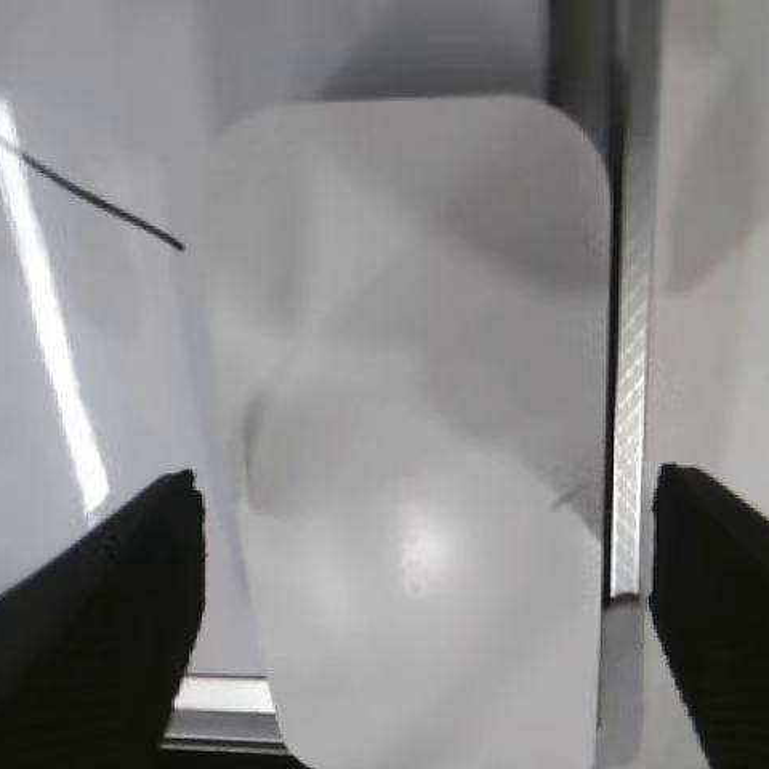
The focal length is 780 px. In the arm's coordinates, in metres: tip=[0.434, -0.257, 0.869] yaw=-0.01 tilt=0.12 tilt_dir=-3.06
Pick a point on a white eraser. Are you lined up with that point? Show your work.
White eraser: at (410, 351)
Going straight down, the gripper lands at: (427, 497)
Error right in the image ~ -0.003 m
Error up in the image ~ 0.025 m
Image right, in the arm's axes = (cos(yaw), sin(yaw)) = (cos(-0.01), sin(-0.01)) = (1.000, -0.010)
Image up, in the arm's axes = (-sin(yaw), cos(yaw)) = (0.010, 1.000)
Move = error right * image right + error up * image up = -0.003 * (1.000, -0.010) + 0.025 * (0.010, 1.000) = (-0.003, 0.025) m
Goal = tip + move = (0.434, -0.257) + (-0.003, 0.025) = (0.431, -0.232) m
Length of the move = sqrt((-0.003)**2 + 0.025**2) = 0.025 m
Lined up (within 0.02 m)? 0.025 >= 0.02, so no
